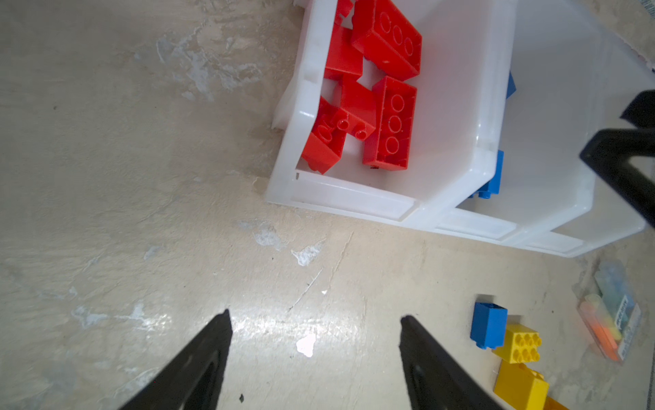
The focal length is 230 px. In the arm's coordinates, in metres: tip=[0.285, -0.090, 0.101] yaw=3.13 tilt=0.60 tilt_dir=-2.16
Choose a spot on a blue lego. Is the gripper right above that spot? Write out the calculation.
Blue lego: at (490, 315)
Going straight down, the gripper lands at: (274, 273)
Offset right in the image ≈ 0.226 m
Offset up in the image ≈ -0.059 m
Image right, in the arm's axes = (cos(yaw), sin(yaw)) = (cos(3.13), sin(3.13)) = (-1.000, 0.012)
Image up, in the arm's axes = (-sin(yaw), cos(yaw)) = (-0.012, -1.000)
Move = offset right × image right + offset up × image up = 0.226 × (-1.000, 0.012) + (-0.059) × (-0.012, -1.000) = (-0.225, 0.062) m
Goal = tip + move = (0.285, -0.090) + (-0.225, 0.062) = (0.060, -0.028) m
Length of the move = √((-0.225)² + 0.062²) = 0.233 m
Lined up (within 0.02 m)? 0.233 ≥ 0.02, so no
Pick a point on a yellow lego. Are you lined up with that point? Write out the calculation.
Yellow lego: at (522, 345)
Going straight down, the gripper lands at: (274, 273)
Offset right in the image ≈ 0.269 m
Offset up in the image ≈ -0.095 m
Image right, in the arm's axes = (cos(yaw), sin(yaw)) = (cos(3.13), sin(3.13)) = (-1.000, 0.012)
Image up, in the arm's axes = (-sin(yaw), cos(yaw)) = (-0.012, -1.000)
Move = offset right × image right + offset up × image up = 0.269 × (-1.000, 0.012) + (-0.095) × (-0.012, -1.000) = (-0.268, 0.098) m
Goal = tip + move = (0.285, -0.090) + (-0.268, 0.098) = (0.017, 0.008) m
Length of the move = √((-0.268)² + 0.098²) = 0.285 m
Lined up (within 0.02 m)? 0.285 ≥ 0.02, so no
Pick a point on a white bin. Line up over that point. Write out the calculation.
White bin: at (571, 63)
Going straight down, the gripper lands at: (274, 273)
Offset right in the image ≈ 0.239 m
Offset up in the image ≈ 0.162 m
Image right, in the arm's axes = (cos(yaw), sin(yaw)) = (cos(3.13), sin(3.13)) = (-1.000, 0.012)
Image up, in the arm's axes = (-sin(yaw), cos(yaw)) = (-0.012, -1.000)
Move = offset right × image right + offset up × image up = 0.239 × (-1.000, 0.012) + 0.162 × (-0.012, -1.000) = (-0.241, -0.159) m
Goal = tip + move = (0.285, -0.090) + (-0.241, -0.159) = (0.044, -0.249) m
Length of the move = √((-0.241)² + (-0.159)²) = 0.289 m
Already lined up (within 0.02 m)? 0.289 ≥ 0.02, so no
